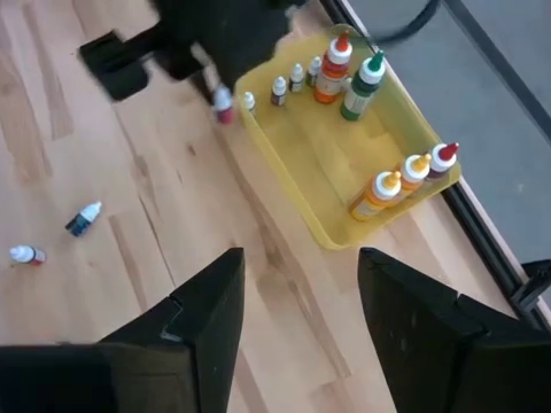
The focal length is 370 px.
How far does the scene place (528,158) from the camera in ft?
4.983

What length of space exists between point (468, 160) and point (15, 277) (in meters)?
1.538

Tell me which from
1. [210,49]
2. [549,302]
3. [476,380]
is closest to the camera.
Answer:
[476,380]

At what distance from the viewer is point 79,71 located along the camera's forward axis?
20.31 inches

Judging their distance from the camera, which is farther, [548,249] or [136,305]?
[548,249]

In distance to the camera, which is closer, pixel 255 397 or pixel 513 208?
pixel 255 397

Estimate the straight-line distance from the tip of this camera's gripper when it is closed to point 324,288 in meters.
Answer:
0.353

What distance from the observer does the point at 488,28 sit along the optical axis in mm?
1727

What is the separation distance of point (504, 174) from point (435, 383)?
167.4 centimetres

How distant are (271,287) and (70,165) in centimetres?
29.8

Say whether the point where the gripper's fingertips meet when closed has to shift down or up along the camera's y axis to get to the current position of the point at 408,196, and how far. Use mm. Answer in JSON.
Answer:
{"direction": "up", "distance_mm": 30}

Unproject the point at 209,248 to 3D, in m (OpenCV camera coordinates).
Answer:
(-0.080, 0.051, 0.455)

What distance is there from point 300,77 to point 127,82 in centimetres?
28.5

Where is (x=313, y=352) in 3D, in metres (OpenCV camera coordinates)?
(0.044, 0.167, 0.427)

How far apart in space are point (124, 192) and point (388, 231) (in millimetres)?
338

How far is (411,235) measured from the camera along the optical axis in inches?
18.79

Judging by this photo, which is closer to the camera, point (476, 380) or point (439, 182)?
point (476, 380)

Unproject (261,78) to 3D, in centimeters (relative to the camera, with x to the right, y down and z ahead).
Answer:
(-1.9, -16.7, 48.7)

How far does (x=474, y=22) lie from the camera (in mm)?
1731

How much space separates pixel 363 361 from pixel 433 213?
207 millimetres

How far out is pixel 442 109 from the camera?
156.1 centimetres

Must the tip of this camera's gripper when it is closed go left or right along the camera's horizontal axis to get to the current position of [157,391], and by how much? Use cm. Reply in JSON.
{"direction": "left", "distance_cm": 2.4}

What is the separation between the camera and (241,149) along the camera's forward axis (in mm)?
498

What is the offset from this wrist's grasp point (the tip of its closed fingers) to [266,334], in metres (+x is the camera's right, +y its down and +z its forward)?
(-0.020, 0.129, 0.320)

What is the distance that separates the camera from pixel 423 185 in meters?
0.441

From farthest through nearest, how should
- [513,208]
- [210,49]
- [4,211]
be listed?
[513,208], [4,211], [210,49]

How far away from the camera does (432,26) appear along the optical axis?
1703mm
